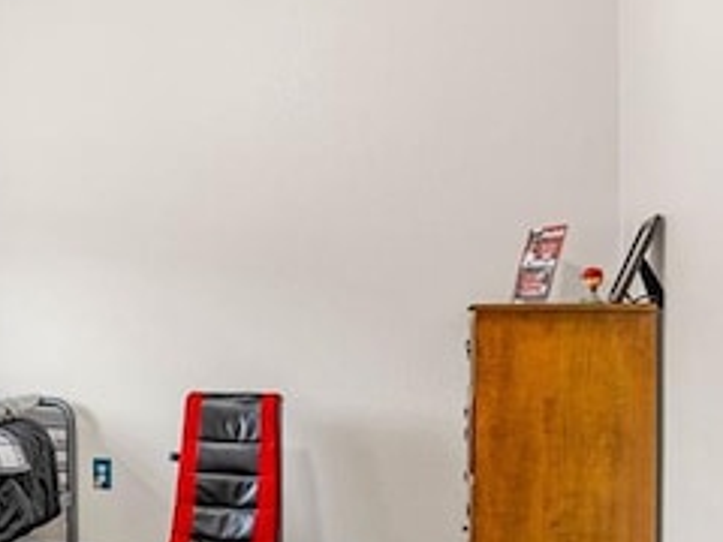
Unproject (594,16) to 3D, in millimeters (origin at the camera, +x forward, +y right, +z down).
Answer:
(3765, 798, -902)

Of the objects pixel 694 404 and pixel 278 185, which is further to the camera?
pixel 278 185

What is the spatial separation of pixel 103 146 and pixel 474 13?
156 cm

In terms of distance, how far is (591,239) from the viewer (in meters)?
3.77

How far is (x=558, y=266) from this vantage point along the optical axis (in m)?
3.73

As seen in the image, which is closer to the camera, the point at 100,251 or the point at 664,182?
the point at 664,182

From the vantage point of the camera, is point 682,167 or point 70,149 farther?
point 70,149

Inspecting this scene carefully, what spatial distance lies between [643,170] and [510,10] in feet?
3.08

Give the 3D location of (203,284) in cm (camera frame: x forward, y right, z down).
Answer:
(397, -65, 6)

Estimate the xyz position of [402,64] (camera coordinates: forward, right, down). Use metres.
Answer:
(3.87, 0.13, -0.78)

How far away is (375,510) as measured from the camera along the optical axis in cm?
382

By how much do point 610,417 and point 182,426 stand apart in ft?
5.78

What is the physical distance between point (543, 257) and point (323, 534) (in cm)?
136

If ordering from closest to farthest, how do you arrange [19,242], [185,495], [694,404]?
1. [694,404]
2. [185,495]
3. [19,242]

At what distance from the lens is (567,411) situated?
9.41ft

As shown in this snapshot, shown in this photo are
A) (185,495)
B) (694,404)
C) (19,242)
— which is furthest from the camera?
(19,242)

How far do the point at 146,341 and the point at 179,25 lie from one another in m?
1.31

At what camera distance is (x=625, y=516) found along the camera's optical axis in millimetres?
2835

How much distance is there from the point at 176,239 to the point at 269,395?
2.73 ft

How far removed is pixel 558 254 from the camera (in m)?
3.54

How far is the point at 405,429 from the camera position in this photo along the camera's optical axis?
3.81 metres

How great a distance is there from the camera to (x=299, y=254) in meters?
3.91

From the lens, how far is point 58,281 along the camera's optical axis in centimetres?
407
